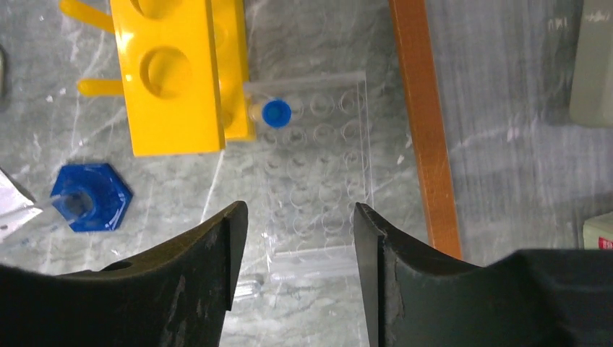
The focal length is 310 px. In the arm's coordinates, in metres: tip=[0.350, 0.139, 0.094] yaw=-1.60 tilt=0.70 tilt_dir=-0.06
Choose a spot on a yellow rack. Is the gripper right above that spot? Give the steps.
Yellow rack: pixel (181, 123)
Going straight down, the gripper lands at: (301, 177)
Error right in the image ≈ -0.051 m
Error up in the image ≈ 0.042 m
Image right, in the arm's axes = (cos(yaw), sin(yaw)) = (cos(-1.60), sin(-1.60)) = (-0.029, -1.000)
Image up, in the arm's axes = (-sin(yaw), cos(yaw)) = (1.000, -0.029)
Move = error right × image right + error up × image up = -0.051 × (-0.029, -1.000) + 0.042 × (1.000, -0.029) = (0.043, 0.050) m
Goal = tip + move = (0.350, 0.139) + (0.043, 0.050) = (0.393, 0.189) m
Distance to move = √(0.043² + 0.050²) = 0.066 m
Lined up (within 0.02 m)? 0.066 ≥ 0.02, so no
